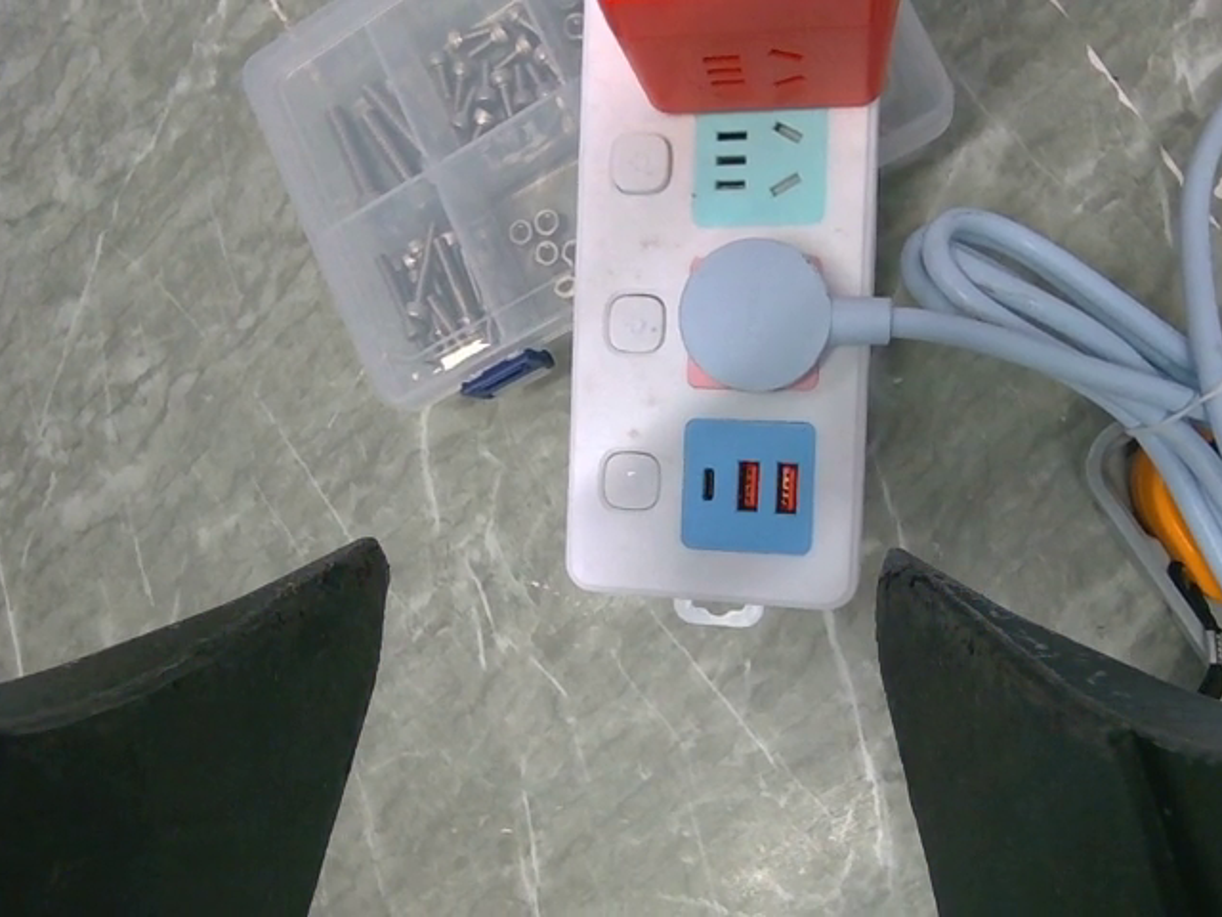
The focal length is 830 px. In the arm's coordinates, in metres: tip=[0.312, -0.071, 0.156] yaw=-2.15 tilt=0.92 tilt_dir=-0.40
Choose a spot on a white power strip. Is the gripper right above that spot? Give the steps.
White power strip: pixel (646, 497)
Going straight down, the gripper lands at: (700, 535)
Gap right in the image ~ -0.015 m
Gap up in the image ~ 0.010 m
Image right, in the arm's axes = (cos(yaw), sin(yaw)) = (cos(-2.15), sin(-2.15)) = (-0.547, -0.837)
Image up, in the arm's axes = (-sin(yaw), cos(yaw)) = (0.837, -0.547)
Move = gap right * image right + gap up * image up = -0.015 * (-0.547, -0.837) + 0.010 * (0.837, -0.547) = (0.017, 0.007) m
Goal = tip + move = (0.312, -0.071) + (0.017, 0.007) = (0.329, -0.064) m
Distance to move = sqrt(0.017**2 + 0.007**2) = 0.018 m
Lined up (within 0.02 m)? 0.018 < 0.02, so yes
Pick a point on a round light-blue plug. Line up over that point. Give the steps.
Round light-blue plug: pixel (764, 319)
Going straight down, the gripper lands at: (700, 535)
Gap right in the image ~ 0.018 m
Gap up in the image ~ 0.053 m
Image right, in the arm's axes = (cos(yaw), sin(yaw)) = (cos(-2.15), sin(-2.15)) = (-0.547, -0.837)
Image up, in the arm's axes = (-sin(yaw), cos(yaw)) = (0.837, -0.547)
Move = gap right * image right + gap up * image up = 0.018 * (-0.547, -0.837) + 0.053 * (0.837, -0.547) = (0.035, -0.044) m
Goal = tip + move = (0.312, -0.071) + (0.035, -0.044) = (0.347, -0.115) m
Distance to move = sqrt(0.035**2 + (-0.044)**2) = 0.056 m
Lined up before the move (within 0.02 m)? 0.056 >= 0.02, so no
